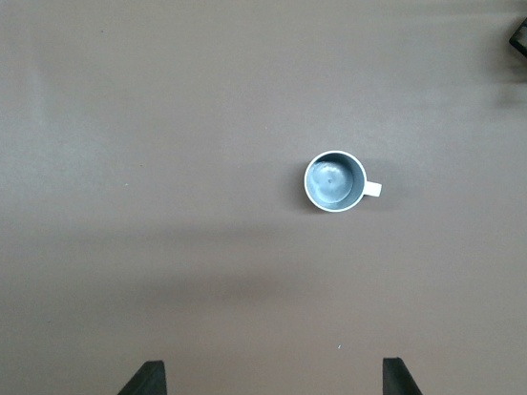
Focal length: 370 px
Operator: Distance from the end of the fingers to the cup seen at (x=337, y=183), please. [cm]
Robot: Close to 44.5cm.
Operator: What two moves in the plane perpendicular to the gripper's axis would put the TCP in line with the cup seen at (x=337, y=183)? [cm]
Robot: Move the gripper 7.3cm right and 8.4cm up.
